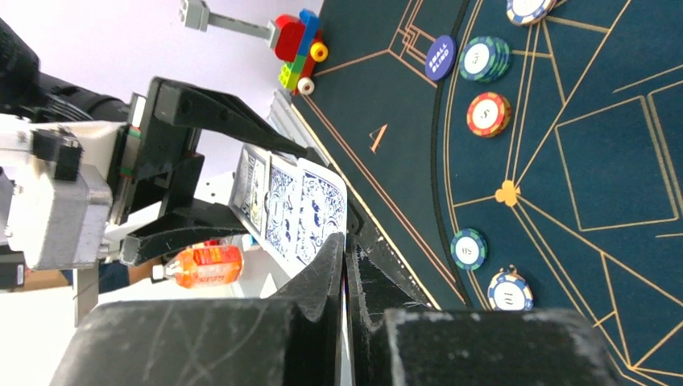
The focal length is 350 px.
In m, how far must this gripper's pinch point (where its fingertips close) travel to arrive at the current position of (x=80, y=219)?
0.12

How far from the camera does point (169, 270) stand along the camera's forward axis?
0.84 m

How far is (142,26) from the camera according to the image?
55.1 cm

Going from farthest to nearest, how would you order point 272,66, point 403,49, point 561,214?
point 272,66
point 403,49
point 561,214

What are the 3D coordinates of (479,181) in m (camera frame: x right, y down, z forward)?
(0.133, -0.017, 0.352)

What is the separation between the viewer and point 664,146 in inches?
9.24

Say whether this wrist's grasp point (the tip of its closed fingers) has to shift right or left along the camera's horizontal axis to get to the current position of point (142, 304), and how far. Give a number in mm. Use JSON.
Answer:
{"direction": "left", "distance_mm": 18}

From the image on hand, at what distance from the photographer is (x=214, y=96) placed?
0.25m

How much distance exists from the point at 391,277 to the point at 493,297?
163mm

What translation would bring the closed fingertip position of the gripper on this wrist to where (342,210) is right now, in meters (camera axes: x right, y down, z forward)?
(-0.001, -0.020, 0.024)

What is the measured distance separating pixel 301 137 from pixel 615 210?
1.665 feet

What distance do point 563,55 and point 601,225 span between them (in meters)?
0.14

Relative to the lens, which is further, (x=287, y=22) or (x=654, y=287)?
(x=287, y=22)

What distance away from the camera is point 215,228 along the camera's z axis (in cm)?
25.9

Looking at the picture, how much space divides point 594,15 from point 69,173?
35.6 cm

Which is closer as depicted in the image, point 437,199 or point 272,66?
point 437,199

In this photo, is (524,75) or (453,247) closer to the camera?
(524,75)

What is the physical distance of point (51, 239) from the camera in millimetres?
146

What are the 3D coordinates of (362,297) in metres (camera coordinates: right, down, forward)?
(0.003, 0.023, 0.080)

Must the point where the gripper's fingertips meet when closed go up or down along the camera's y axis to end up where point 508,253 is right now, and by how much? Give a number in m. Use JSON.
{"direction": "down", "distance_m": 0.026}

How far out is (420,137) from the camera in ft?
1.37

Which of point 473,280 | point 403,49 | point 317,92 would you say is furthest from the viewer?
point 317,92

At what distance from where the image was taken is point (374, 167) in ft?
1.61

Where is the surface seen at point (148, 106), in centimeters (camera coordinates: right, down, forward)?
(-11.0, -5.0, 19.2)

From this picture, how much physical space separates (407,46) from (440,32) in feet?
0.17

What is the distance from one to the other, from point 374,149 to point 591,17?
277mm

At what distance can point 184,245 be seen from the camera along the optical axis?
246 millimetres
